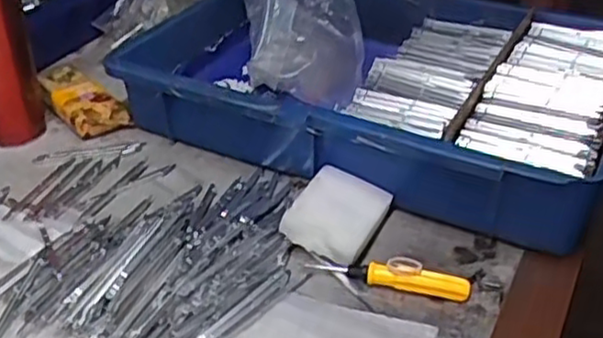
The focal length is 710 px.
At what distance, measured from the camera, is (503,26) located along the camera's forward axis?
0.669 metres

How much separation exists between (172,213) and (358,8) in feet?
0.985

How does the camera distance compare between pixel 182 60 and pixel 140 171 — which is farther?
pixel 182 60

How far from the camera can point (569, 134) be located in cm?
50.7

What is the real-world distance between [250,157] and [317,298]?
16.0cm

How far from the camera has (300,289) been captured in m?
0.493

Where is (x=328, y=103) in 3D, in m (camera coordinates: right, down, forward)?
(0.025, -0.062, 0.664)

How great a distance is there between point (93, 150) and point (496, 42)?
378 millimetres

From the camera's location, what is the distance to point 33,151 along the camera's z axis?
2.037 feet

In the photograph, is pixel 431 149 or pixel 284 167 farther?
pixel 284 167

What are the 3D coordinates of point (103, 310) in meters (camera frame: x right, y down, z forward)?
(-0.129, 0.092, 0.454)

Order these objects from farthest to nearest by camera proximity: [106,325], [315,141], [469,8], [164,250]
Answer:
[469,8] → [315,141] → [164,250] → [106,325]

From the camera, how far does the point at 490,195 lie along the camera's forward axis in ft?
1.591

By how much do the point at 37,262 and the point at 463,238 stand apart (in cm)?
30.7

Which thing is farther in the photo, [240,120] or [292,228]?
[240,120]

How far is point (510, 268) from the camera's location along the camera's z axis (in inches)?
19.77

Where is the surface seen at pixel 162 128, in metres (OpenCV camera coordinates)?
(-0.125, -0.036, 0.633)

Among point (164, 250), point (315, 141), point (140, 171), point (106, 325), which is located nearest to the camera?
point (106, 325)

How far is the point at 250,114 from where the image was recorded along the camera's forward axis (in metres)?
0.553

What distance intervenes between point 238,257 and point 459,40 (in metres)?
0.314

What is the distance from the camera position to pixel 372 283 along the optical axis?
489 millimetres

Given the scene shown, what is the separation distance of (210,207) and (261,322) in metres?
0.127

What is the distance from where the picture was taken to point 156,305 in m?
0.461
